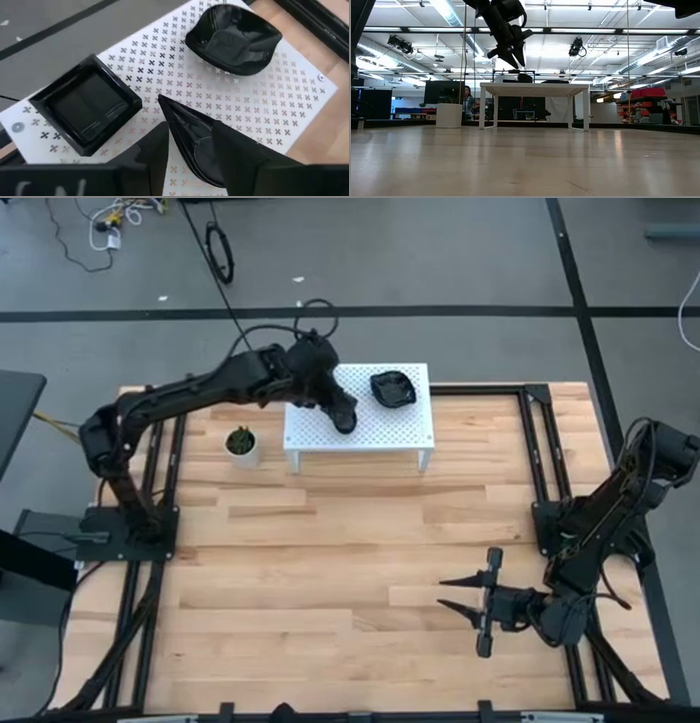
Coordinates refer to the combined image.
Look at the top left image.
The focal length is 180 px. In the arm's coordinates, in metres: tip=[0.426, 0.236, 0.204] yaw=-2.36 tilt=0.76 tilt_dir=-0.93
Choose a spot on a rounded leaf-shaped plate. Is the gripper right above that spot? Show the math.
Rounded leaf-shaped plate: pixel (234, 35)
Going straight down, the gripper lands at: (182, 141)
Error right in the image ~ 0.061 m
Error up in the image ~ 0.118 m
Image right, in the arm's axes = (cos(yaw), sin(yaw)) = (cos(-2.36), sin(-2.36)) = (-0.710, -0.704)
Image up, in the arm's axes = (-sin(yaw), cos(yaw)) = (0.704, -0.710)
Move = error right * image right + error up * image up = 0.061 * (-0.710, -0.704) + 0.118 * (0.704, -0.710) = (0.040, -0.127) m
Target = tip + move = (0.426, 0.236) + (0.040, -0.127) = (0.466, 0.109) m
Length of the move = sqrt(0.040**2 + (-0.127)**2) = 0.133 m
Lined up (within 0.02 m)? 0.133 >= 0.02, so no
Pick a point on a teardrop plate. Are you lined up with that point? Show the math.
Teardrop plate: pixel (194, 141)
Going straight down, the gripper lands at: (182, 141)
Error right in the image ~ 0.009 m
Error up in the image ~ -0.001 m
Image right, in the arm's axes = (cos(yaw), sin(yaw)) = (cos(-2.36), sin(-2.36)) = (-0.710, -0.704)
Image up, in the arm's axes = (-sin(yaw), cos(yaw)) = (0.704, -0.710)
Move = error right * image right + error up * image up = 0.009 * (-0.710, -0.704) + (-0.001) * (0.704, -0.710) = (-0.007, -0.006) m
Target = tip + move = (0.426, 0.236) + (-0.007, -0.006) = (0.419, 0.230) m
Length of the move = sqrt((-0.007)**2 + (-0.006)**2) = 0.009 m
Lined up (within 0.02 m)? 0.009 < 0.02, so yes
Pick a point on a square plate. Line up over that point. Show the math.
Square plate: pixel (87, 106)
Going straight down, the gripper lands at: (182, 141)
Error right in the image ~ -0.081 m
Error up in the image ~ 0.029 m
Image right, in the arm's axes = (cos(yaw), sin(yaw)) = (cos(-2.36), sin(-2.36)) = (-0.710, -0.704)
Image up, in the arm's axes = (-sin(yaw), cos(yaw)) = (0.704, -0.710)
Move = error right * image right + error up * image up = -0.081 * (-0.710, -0.704) + 0.029 * (0.704, -0.710) = (0.078, 0.036) m
Target = tip + move = (0.426, 0.236) + (0.078, 0.036) = (0.504, 0.272) m
Length of the move = sqrt(0.078**2 + 0.036**2) = 0.086 m
Lined up before moving (within 0.02 m)? 0.086 >= 0.02, so no
